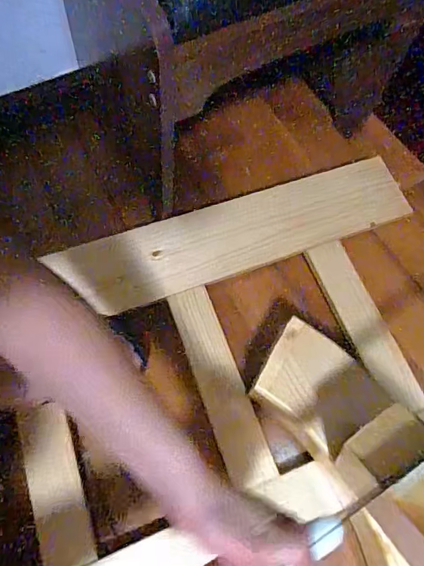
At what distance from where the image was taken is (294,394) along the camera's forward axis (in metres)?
0.528

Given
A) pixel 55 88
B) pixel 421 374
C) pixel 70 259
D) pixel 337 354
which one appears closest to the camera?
pixel 55 88

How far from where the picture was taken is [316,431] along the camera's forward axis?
1.737 feet

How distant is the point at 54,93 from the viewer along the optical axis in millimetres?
467

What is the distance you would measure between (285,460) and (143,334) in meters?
0.240

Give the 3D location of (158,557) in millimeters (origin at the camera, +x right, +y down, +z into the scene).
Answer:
(-60, 298, 524)

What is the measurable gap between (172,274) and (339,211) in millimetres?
281

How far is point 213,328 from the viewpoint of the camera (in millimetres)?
620

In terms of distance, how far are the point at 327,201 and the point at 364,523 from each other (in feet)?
1.367

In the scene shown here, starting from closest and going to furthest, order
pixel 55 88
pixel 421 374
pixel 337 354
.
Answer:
pixel 55 88 < pixel 337 354 < pixel 421 374

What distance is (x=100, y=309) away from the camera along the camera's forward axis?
0.606 metres

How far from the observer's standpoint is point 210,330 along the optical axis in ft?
2.029

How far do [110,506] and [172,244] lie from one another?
0.337 meters

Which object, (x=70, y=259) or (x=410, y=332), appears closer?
(x=70, y=259)

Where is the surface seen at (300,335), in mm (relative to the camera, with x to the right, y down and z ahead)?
(109, 60, 547)

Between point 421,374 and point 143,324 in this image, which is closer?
point 143,324

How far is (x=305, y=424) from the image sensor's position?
52.4cm

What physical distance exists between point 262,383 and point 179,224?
0.253 metres

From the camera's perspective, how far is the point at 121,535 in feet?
1.800

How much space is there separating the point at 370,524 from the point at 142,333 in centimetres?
33.9

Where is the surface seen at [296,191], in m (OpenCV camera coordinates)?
(0.133, -0.147, 0.661)

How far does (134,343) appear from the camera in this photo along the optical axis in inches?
23.82

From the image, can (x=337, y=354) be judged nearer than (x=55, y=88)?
No
